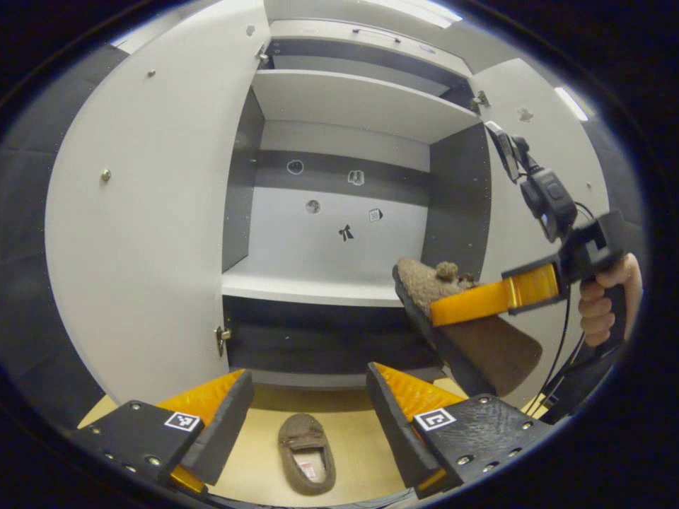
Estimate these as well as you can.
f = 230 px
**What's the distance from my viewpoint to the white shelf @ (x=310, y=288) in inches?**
15.4 inches

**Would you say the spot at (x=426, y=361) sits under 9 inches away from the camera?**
no

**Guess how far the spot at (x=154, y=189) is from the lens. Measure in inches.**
5.1 inches

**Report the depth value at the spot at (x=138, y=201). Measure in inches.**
4.4 inches

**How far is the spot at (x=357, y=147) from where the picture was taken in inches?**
23.1 inches

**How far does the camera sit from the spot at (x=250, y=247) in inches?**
22.3 inches

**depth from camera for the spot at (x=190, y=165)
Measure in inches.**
7.1 inches

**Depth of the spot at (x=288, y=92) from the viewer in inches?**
15.6 inches

